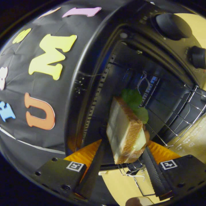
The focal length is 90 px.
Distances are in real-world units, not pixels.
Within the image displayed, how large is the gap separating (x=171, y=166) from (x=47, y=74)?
70.3 centimetres

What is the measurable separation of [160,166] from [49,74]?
68.5 cm

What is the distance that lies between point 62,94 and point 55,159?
0.555 meters

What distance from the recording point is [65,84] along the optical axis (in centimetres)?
54.6

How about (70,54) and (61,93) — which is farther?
(61,93)

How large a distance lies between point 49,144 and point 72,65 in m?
0.794

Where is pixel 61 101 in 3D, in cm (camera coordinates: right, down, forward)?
(-27.5, -1.4, 58.3)

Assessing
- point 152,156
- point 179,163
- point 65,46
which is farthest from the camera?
point 65,46

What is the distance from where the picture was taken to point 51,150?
700 millimetres

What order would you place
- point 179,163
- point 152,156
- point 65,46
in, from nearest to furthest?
point 179,163 → point 152,156 → point 65,46

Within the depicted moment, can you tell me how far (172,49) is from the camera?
0.052 metres

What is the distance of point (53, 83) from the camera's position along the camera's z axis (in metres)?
0.544

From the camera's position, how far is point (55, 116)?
2.021 ft

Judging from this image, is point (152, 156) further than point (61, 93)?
No

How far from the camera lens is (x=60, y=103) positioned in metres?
0.587

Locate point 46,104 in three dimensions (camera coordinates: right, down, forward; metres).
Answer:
(-0.408, 0.005, 0.587)

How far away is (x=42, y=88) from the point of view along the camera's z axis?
55.0cm

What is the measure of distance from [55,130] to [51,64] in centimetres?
55.2

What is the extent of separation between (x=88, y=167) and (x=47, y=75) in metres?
0.648

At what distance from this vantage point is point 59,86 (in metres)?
0.551

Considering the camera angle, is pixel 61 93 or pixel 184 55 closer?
pixel 184 55

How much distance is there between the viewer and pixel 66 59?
494 mm

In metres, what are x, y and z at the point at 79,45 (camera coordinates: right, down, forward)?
(-0.166, -0.394, 0.458)
